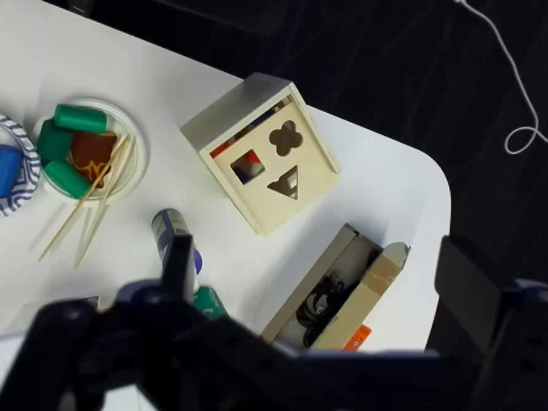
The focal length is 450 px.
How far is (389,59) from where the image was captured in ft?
5.221

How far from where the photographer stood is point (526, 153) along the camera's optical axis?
194.6 centimetres

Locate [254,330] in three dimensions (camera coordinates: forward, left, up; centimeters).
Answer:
(84.7, 3.8, -23.3)

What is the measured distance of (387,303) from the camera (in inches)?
37.20

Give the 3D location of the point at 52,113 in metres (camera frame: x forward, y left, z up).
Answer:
(0.591, 0.302, 0.125)

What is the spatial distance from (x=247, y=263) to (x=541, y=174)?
1700 mm

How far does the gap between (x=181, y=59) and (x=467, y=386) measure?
0.618 m

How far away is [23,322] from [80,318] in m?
0.681

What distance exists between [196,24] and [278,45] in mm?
270

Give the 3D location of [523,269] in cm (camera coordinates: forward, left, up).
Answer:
(218.8, -112.5, -29.3)

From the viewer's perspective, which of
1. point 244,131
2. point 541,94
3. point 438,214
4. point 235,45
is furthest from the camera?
point 541,94

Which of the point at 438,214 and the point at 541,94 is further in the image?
the point at 541,94

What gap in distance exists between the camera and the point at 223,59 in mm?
1389

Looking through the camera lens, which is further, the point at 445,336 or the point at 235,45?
the point at 445,336

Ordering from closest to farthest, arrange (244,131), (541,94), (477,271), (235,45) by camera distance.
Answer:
(477,271)
(244,131)
(235,45)
(541,94)

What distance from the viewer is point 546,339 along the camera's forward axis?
0.323ft

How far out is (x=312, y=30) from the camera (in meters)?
1.467

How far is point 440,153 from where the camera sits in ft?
5.890

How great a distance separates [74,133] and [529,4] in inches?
68.55

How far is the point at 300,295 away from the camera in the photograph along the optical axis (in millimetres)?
832

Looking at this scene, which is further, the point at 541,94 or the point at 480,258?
the point at 541,94

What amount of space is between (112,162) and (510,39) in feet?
5.351

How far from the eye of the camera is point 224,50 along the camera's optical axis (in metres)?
1.383
